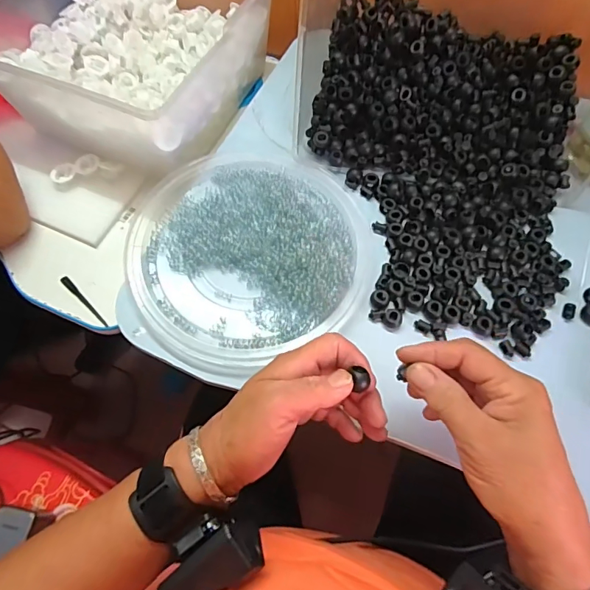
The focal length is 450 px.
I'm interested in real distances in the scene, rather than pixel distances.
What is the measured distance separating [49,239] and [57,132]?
0.525 ft

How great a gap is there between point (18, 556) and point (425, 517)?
1.293 ft

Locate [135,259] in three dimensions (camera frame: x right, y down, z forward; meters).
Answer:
(-0.157, -0.036, 0.434)

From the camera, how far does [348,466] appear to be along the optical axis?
587 mm

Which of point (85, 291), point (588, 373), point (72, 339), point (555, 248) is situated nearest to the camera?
point (588, 373)

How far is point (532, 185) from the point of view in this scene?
0.474 metres

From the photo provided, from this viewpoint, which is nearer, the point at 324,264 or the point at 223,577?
the point at 223,577

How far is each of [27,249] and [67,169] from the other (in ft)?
0.377

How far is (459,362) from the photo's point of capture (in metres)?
0.293

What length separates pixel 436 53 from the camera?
1.549ft

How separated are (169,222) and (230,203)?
6.7cm

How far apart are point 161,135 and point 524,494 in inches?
17.57

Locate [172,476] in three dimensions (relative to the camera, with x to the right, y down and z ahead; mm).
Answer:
(-81, 118, 299)

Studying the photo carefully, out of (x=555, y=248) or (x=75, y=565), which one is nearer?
(x=75, y=565)

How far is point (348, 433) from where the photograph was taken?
0.353 m

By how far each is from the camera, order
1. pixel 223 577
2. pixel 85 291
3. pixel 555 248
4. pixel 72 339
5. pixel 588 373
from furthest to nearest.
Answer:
pixel 72 339 > pixel 85 291 > pixel 555 248 > pixel 588 373 > pixel 223 577

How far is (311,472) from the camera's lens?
600 millimetres

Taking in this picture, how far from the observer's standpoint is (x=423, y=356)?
30.2 centimetres

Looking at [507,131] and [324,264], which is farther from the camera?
[507,131]

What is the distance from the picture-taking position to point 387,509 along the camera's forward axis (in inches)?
21.49

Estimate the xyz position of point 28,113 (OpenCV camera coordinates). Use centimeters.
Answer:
(-35.4, -24.2, 56.4)

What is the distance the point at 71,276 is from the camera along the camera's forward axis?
51.9 cm

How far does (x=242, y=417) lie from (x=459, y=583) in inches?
6.37
